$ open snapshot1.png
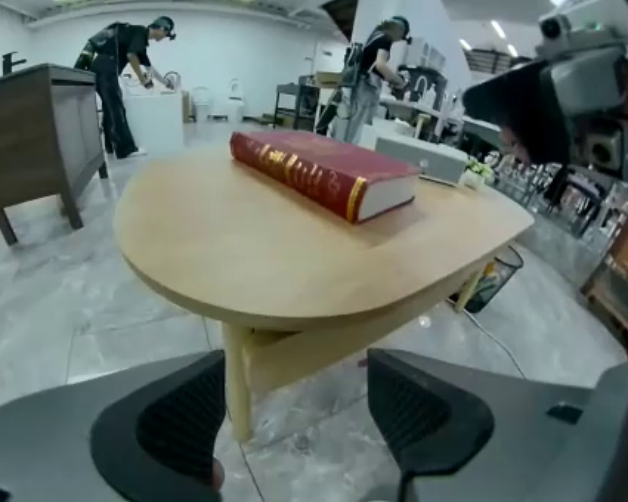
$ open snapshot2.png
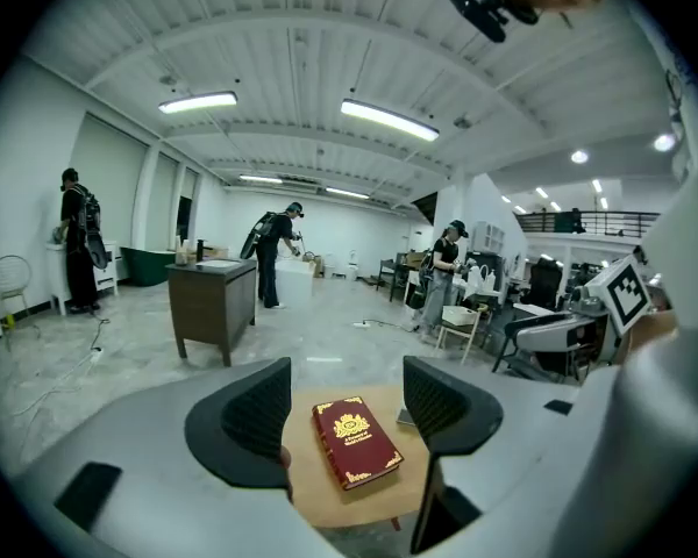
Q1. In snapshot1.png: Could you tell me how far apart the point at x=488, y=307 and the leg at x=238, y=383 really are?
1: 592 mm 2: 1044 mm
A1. 2: 1044 mm

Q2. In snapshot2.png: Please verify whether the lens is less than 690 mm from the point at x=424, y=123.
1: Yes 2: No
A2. 2: No

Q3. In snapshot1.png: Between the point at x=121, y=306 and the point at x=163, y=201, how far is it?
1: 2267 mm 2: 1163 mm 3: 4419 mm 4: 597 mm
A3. 4: 597 mm

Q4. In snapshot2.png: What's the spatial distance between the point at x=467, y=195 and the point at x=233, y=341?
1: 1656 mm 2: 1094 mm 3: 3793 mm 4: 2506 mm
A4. 3: 3793 mm

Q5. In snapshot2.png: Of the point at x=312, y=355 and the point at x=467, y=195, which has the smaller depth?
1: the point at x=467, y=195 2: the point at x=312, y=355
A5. 2: the point at x=312, y=355

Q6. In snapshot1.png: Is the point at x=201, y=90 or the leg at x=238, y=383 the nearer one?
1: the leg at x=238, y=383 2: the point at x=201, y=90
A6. 1: the leg at x=238, y=383

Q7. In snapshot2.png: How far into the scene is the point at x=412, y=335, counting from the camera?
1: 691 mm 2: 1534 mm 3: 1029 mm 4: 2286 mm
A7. 4: 2286 mm

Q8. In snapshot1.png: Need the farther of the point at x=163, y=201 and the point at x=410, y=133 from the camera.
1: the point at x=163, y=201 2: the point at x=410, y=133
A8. 2: the point at x=410, y=133

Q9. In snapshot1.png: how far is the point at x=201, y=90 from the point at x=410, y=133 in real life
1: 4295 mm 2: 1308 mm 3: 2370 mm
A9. 1: 4295 mm

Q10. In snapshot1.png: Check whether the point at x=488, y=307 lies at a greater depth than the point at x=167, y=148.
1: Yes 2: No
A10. 2: No

